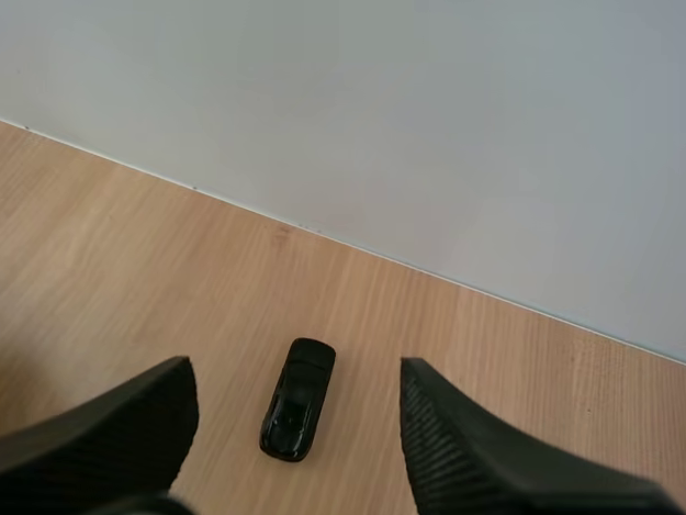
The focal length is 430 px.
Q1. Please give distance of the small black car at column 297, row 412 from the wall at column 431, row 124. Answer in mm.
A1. 159 millimeters

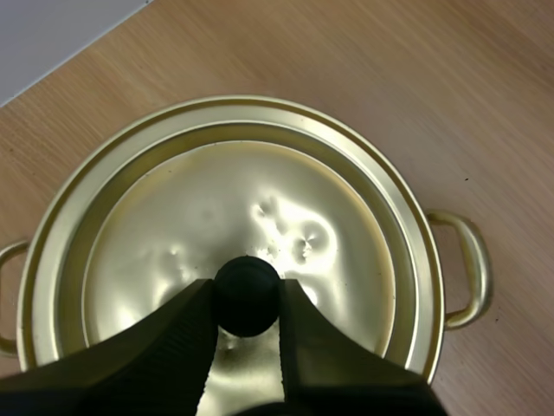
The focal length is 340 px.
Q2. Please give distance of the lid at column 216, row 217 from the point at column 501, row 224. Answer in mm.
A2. 201 millimeters

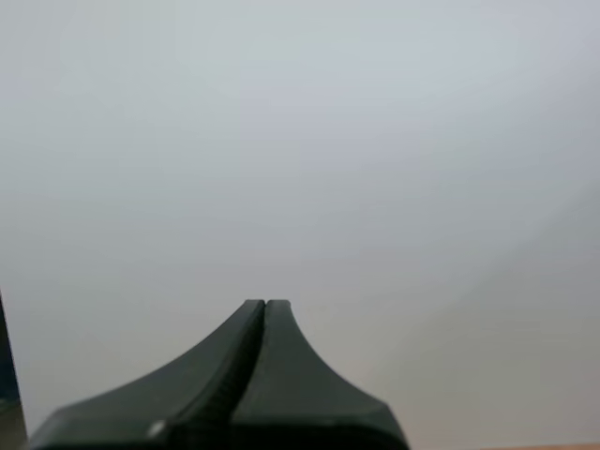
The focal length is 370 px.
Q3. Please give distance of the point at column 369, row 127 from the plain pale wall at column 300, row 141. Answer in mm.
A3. 97 millimeters

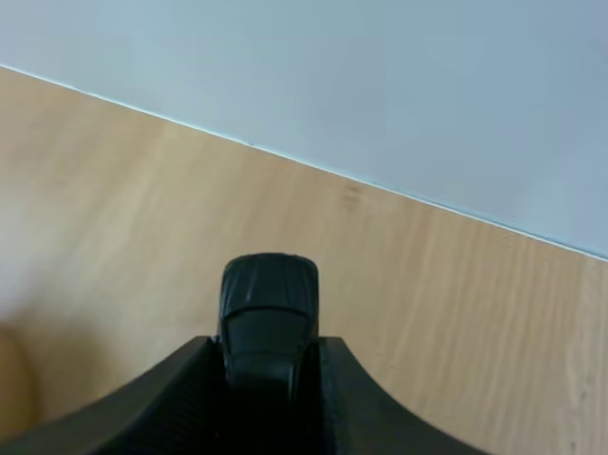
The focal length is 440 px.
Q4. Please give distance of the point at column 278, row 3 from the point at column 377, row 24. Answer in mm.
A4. 41 millimeters

